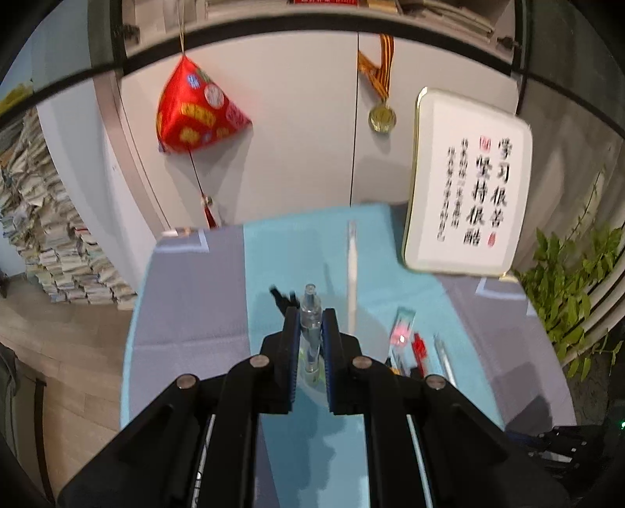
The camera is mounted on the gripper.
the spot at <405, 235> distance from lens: 29 centimeters
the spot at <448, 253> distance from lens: 29 centimeters
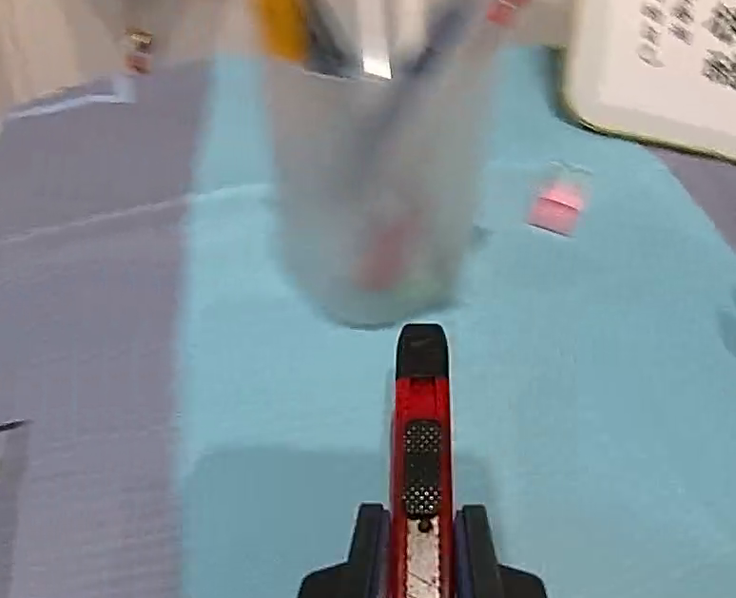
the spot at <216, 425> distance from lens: 18 centimeters
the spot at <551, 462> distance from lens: 17 centimeters
